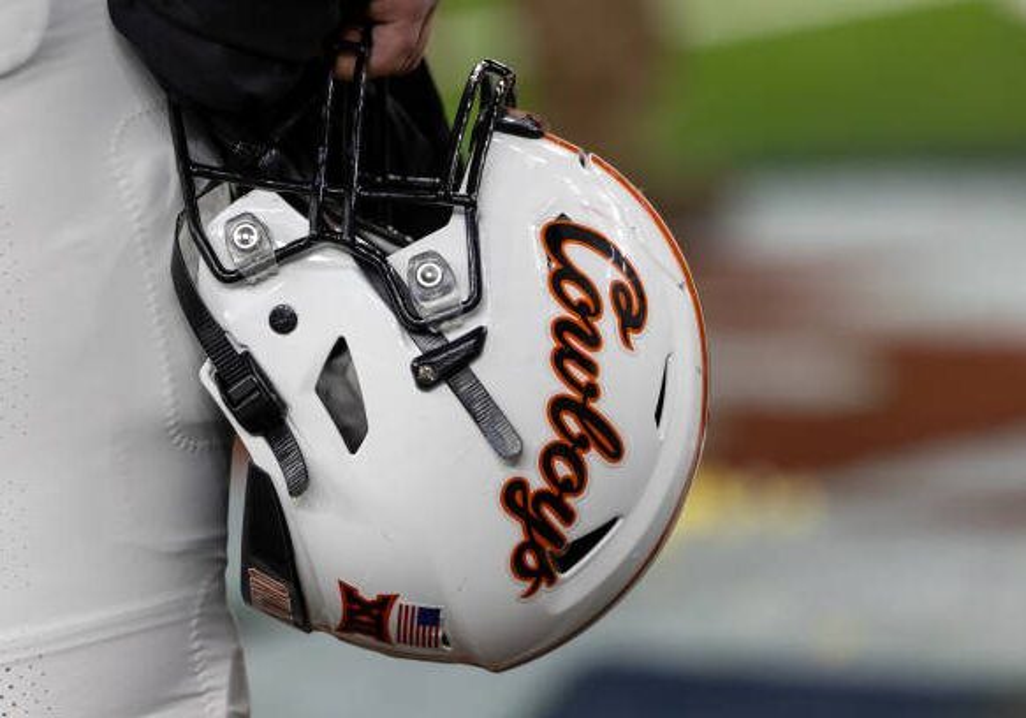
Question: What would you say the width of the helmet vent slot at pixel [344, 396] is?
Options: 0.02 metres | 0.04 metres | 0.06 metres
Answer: 0.02 metres

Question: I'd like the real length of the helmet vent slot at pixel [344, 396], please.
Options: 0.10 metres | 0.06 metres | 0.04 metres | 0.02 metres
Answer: 0.06 metres

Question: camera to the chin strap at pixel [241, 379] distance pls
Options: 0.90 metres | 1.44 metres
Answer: 1.44 metres

